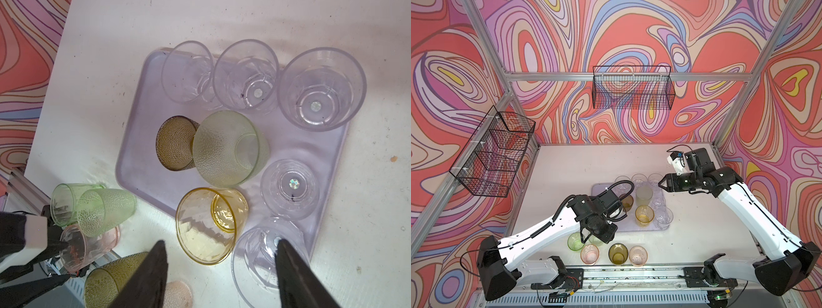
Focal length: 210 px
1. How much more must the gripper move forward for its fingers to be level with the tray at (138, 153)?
approx. 301 mm
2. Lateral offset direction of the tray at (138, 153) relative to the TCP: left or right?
left
